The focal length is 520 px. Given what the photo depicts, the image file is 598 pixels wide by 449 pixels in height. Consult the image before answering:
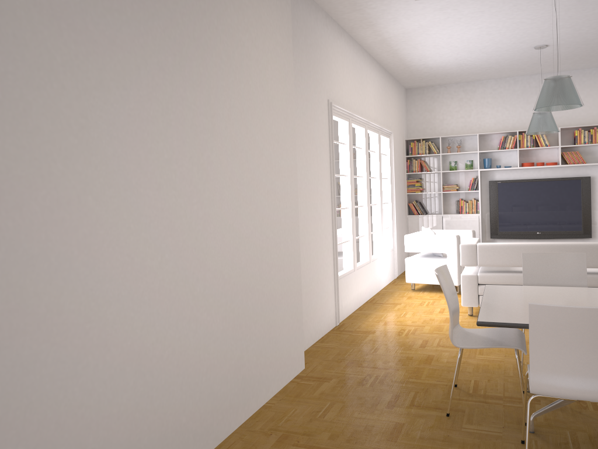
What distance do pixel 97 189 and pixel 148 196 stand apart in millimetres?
345

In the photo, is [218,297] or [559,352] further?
[218,297]

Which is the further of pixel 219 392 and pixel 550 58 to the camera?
pixel 550 58

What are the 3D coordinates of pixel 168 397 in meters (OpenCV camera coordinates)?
(-0.67, 0.95, 2.67)

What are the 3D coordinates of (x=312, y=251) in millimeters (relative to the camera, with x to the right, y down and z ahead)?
(131, 380, 5172)

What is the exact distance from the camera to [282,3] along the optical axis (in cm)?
416

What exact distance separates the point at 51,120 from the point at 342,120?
4641mm

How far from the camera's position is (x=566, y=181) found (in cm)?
912

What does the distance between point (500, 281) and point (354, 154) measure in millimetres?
2406

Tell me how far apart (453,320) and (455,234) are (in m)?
4.70

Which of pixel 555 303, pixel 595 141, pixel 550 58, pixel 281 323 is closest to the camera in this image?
pixel 555 303

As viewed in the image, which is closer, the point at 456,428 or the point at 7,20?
the point at 7,20

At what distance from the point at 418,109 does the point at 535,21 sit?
152 inches

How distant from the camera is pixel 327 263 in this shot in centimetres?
559

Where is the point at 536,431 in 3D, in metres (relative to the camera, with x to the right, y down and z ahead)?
(1.43, 1.32, 3.13)

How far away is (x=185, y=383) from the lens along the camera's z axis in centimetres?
281

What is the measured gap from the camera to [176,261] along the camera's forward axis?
2.76 m

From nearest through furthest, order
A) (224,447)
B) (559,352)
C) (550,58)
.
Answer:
1. (559,352)
2. (224,447)
3. (550,58)

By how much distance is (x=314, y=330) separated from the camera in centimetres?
518

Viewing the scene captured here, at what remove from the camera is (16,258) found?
187 centimetres

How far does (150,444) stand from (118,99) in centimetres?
167

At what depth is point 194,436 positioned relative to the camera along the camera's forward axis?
288 centimetres

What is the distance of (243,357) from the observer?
3.43 metres
